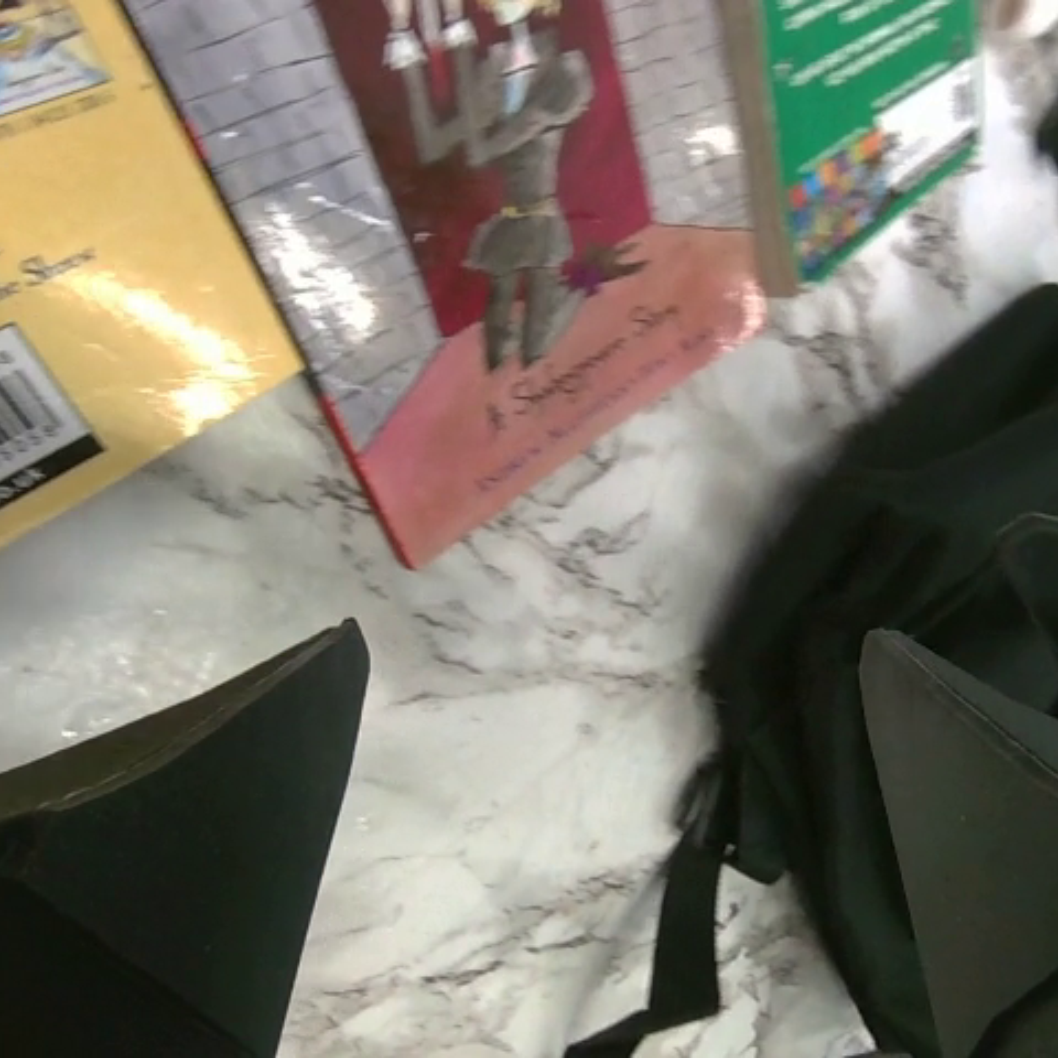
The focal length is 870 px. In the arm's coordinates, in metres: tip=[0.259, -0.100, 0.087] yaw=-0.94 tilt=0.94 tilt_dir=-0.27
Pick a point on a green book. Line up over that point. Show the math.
Green book: at (856, 89)
Where the gripper would land: (379, 546)
Gap right in the picture ≈ 0.148 m
Gap up in the picture ≈ 0.106 m
Picture right, in the arm's axes = (cos(yaw), sin(yaw)) = (cos(-0.94), sin(-0.94)) = (0.590, -0.808)
Picture up, in the arm's axes = (-sin(yaw), cos(yaw)) = (0.808, 0.590)
Move = gap right × picture right + gap up × picture up = 0.148 × (0.590, -0.808) + 0.106 × (0.808, 0.590) = (0.173, -0.057) m
Target = tip + move = (0.259, -0.100) + (0.173, -0.057) = (0.432, -0.157) m
Distance to move = √(0.173² + (-0.057)²) = 0.182 m
Lined up before moving (within 0.02 m)? 0.182 ≥ 0.02, so no
